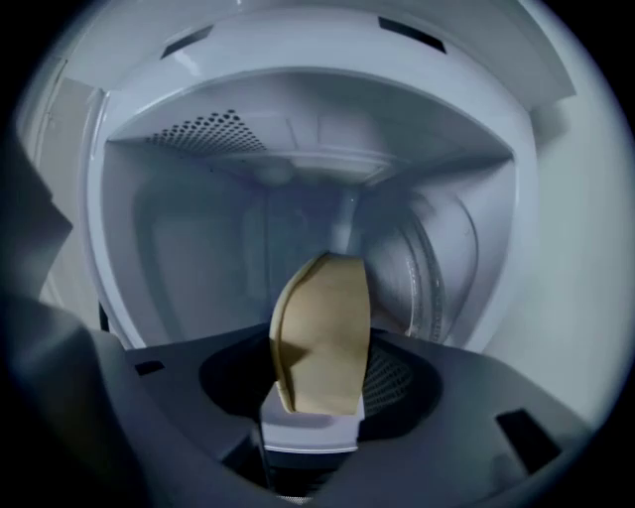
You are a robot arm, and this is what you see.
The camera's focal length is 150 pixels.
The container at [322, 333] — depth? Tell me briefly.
Looking through the camera, the container at [322, 333] is about 7.4 cm away.
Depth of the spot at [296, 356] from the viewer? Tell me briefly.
The z-distance from the camera to the spot at [296, 356] is 7.3 cm.
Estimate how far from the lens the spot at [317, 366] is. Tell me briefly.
The spot at [317, 366] has a depth from the camera of 7.2 cm.
